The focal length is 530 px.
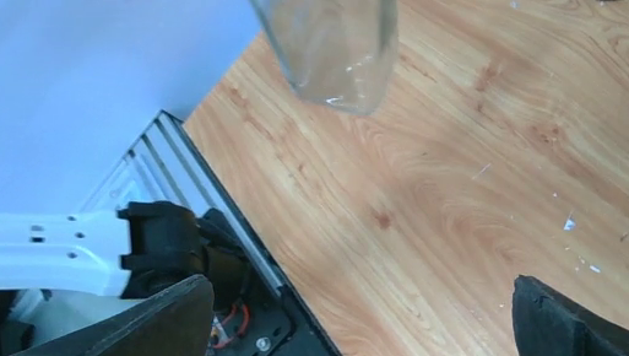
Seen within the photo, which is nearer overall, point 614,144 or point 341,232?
point 614,144

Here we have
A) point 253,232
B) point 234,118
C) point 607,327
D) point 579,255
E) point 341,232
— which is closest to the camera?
point 607,327

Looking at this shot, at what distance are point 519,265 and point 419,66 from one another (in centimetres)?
23.9

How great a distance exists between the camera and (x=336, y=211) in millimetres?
549

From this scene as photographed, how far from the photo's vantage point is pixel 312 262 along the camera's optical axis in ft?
1.786

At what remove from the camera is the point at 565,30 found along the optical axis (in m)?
0.469

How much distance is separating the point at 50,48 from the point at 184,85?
0.168m

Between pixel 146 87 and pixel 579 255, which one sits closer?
pixel 579 255

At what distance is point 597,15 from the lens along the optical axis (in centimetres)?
45.6

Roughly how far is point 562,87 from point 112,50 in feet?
1.769

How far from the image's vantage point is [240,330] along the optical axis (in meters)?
0.552

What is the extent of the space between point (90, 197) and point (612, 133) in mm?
701

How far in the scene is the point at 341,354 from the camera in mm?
486

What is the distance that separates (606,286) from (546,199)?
0.087 metres

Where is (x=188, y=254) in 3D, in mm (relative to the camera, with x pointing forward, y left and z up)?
(482, 110, -69)

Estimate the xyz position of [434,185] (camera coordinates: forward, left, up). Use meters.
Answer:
(0.492, -0.114, -0.008)

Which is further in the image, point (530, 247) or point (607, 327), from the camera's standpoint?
point (530, 247)

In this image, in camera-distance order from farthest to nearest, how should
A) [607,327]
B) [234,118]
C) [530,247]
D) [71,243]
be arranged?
[234,118], [71,243], [530,247], [607,327]

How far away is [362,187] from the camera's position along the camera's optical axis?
1.772 feet

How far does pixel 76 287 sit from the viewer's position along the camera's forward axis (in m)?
0.448

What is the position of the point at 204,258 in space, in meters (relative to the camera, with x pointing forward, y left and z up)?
(0.507, 0.102, -0.076)

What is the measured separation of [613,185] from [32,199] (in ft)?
2.386

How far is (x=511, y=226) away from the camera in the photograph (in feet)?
1.419
